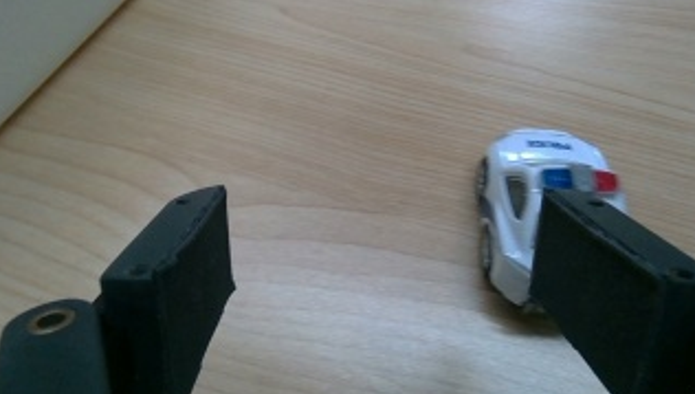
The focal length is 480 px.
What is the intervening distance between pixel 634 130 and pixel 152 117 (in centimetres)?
19.6

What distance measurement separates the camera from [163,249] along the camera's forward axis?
7.4cm

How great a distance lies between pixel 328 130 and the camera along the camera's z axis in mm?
193

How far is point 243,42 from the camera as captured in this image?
0.726 ft

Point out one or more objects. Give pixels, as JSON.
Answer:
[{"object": "small white toy police car", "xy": [533, 210]}]

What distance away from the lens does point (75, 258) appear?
167 mm

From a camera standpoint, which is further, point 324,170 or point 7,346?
point 324,170

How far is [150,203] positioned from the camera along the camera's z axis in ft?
0.583

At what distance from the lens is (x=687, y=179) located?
177 mm

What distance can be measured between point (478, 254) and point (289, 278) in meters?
0.065

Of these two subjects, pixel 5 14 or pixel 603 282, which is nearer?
pixel 603 282

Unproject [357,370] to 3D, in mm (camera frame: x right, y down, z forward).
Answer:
(3, 53, 145)

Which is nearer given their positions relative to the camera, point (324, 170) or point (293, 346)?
point (293, 346)

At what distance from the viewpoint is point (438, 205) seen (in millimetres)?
174

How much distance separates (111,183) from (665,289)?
0.180 m

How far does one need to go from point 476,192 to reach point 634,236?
98 mm

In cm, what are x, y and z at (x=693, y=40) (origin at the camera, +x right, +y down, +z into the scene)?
(15.4, -7.0, 21.3)

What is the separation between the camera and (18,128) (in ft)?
0.652
